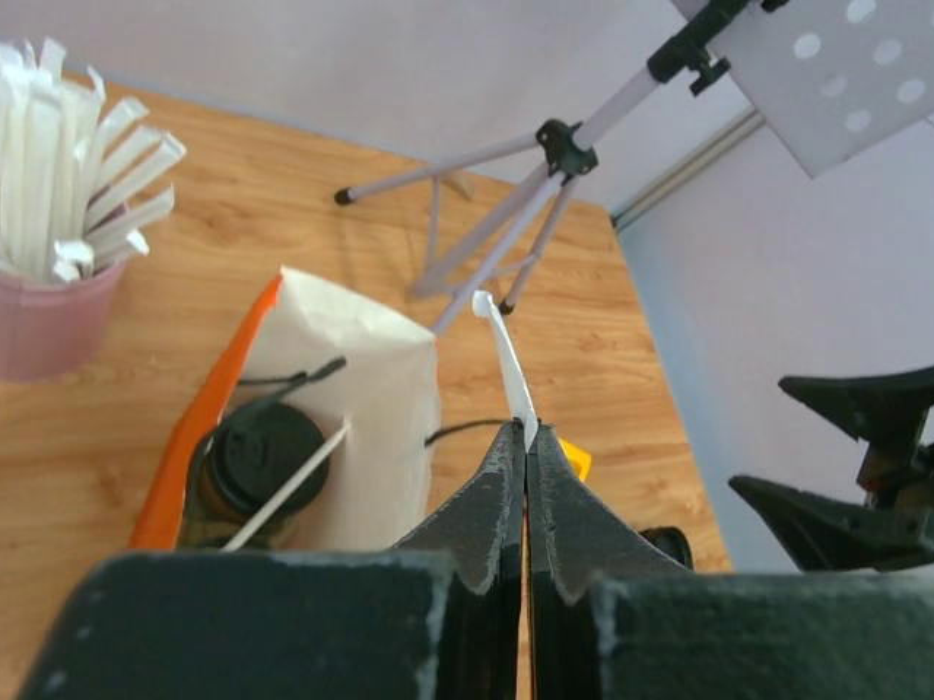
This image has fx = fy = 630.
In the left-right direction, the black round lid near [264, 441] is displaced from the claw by 198 millimetres left.
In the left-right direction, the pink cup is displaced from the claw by 341 millimetres left.
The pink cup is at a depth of 413 millimetres.
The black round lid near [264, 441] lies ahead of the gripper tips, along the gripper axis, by 163 millimetres.
